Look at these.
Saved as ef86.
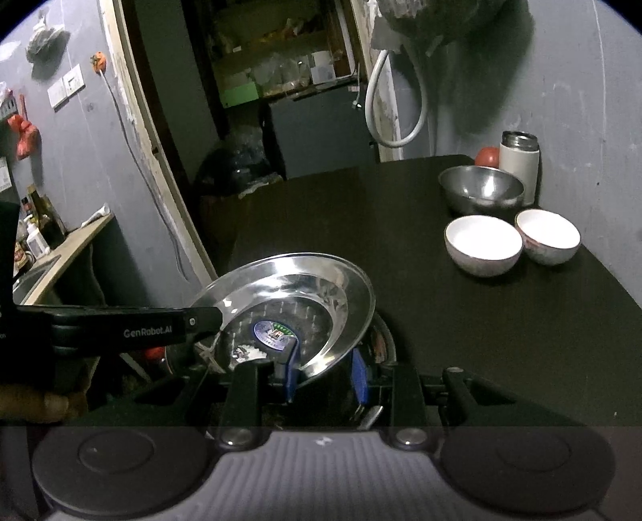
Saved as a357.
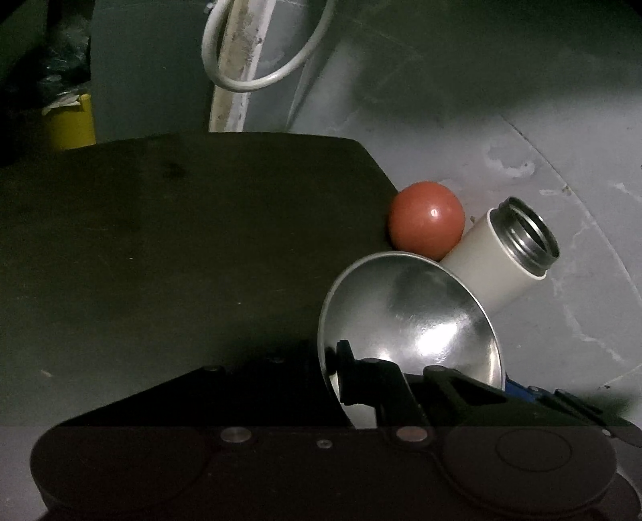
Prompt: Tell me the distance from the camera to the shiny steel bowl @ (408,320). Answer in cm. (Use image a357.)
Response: 18.5 centimeters

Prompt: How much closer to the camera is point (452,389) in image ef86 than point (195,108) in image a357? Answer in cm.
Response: 66.9 centimeters

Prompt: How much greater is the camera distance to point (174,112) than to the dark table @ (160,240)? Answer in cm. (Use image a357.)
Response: 52.8 centimeters

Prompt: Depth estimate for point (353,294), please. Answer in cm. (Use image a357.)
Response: 17.0 centimeters

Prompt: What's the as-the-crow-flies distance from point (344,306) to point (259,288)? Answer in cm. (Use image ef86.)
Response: 7.6 centimeters

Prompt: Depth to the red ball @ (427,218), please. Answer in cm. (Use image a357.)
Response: 22.4 centimeters

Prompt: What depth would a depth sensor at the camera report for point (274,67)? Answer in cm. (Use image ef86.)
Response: 153.3 centimeters

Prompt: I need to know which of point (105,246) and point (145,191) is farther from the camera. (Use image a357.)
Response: Point (145,191)

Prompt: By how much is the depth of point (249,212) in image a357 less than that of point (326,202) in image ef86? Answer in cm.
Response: 25.7 centimeters

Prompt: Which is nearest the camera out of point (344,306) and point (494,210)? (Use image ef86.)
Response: Point (344,306)

